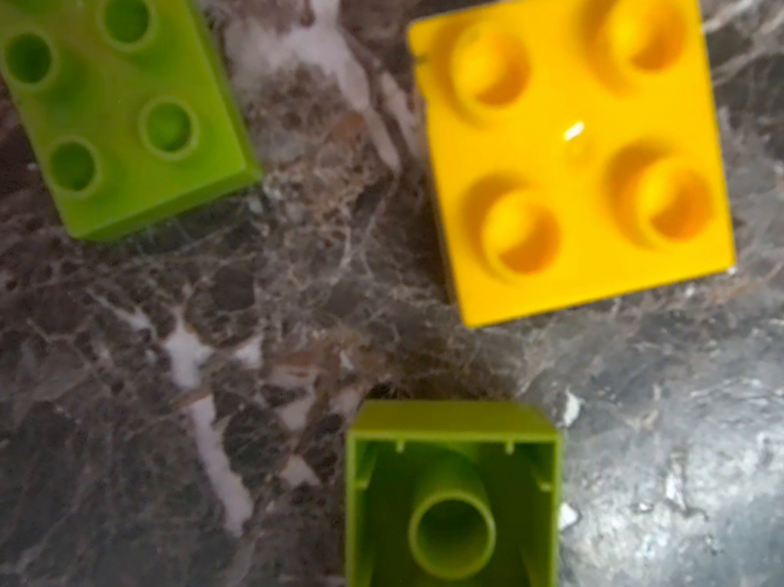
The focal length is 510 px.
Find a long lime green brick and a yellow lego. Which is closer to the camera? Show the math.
Long lime green brick: at (112, 71), depth: about 8.2 cm
Yellow lego: at (565, 81), depth: about 5.5 cm
Comparison: 5.5 < 8.2
Closer to the camera: yellow lego
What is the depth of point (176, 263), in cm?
9.4
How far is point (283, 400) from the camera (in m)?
0.096
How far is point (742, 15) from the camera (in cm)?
9.2
